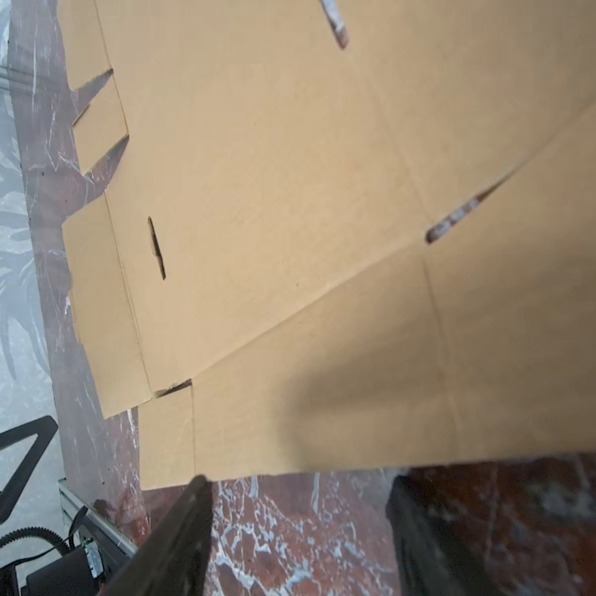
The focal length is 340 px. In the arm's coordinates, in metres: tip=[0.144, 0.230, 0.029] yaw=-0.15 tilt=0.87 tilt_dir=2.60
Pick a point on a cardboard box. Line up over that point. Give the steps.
Cardboard box: pixel (595, 129)
Spot straight below the gripper: (337, 466)
Gap right in the picture ≈ 0.051 m
Gap up in the picture ≈ 0.085 m
Picture right, in the arm's axes = (cos(yaw), sin(yaw)) = (cos(-0.15), sin(-0.15)) = (0.989, -0.149)
Picture up, in the arm's axes = (-sin(yaw), cos(yaw)) = (0.149, 0.989)
Move = gap right × picture right + gap up × picture up = 0.051 × (0.989, -0.149) + 0.085 × (0.149, 0.989) = (0.063, 0.076) m
Target = tip + move = (0.144, 0.230) + (0.063, 0.076) = (0.207, 0.306) m
Distance to move = √(0.063² + 0.076²) = 0.099 m
Lined up before moving (within 0.02 m)? 0.099 ≥ 0.02, so no
